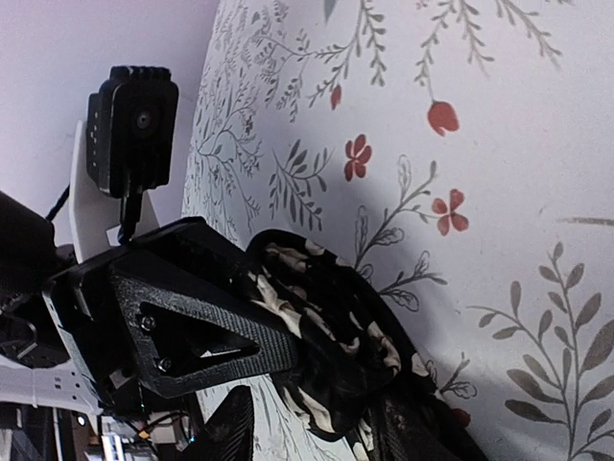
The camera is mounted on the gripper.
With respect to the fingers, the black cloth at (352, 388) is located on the right.
